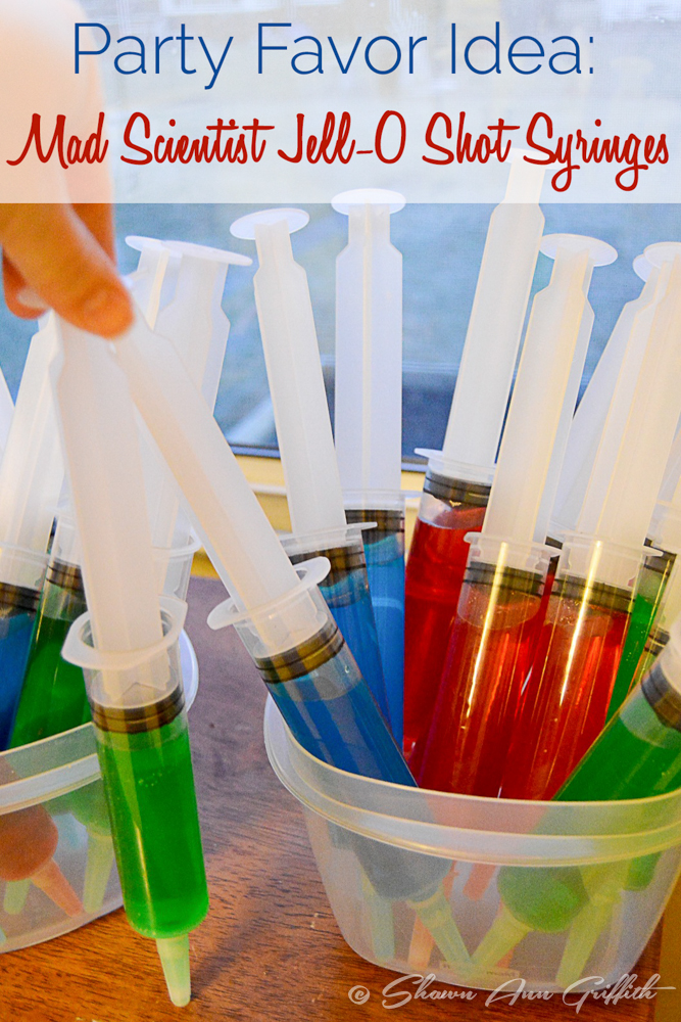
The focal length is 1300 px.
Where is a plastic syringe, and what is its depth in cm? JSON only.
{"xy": [133, 660], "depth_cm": 35.9}
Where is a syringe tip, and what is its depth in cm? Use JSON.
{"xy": [176, 968], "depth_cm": 40.6}
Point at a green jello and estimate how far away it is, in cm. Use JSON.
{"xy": [154, 827], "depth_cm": 38.7}
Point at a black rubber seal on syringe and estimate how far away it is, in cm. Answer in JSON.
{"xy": [139, 714], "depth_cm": 37.7}
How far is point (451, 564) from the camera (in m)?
0.443
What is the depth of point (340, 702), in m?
0.385
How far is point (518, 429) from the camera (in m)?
0.412
